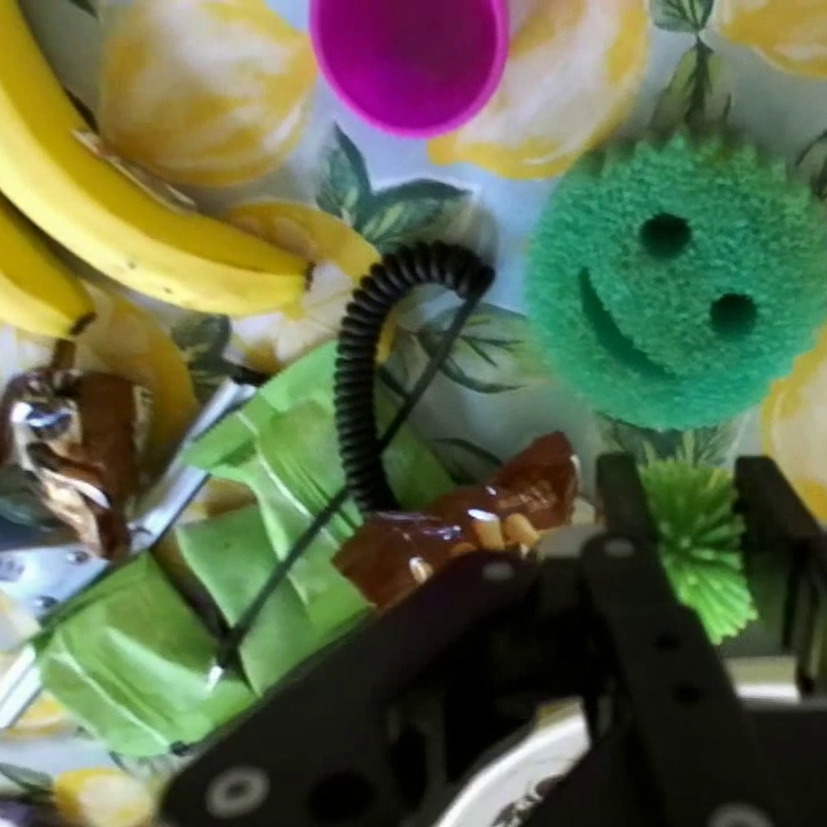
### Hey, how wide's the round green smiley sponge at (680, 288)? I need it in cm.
9.8 cm.

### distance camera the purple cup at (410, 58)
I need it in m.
0.269 m.

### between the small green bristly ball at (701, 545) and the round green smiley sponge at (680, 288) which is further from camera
The round green smiley sponge.

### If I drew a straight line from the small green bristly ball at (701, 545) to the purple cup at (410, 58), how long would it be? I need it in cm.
19.0 cm.

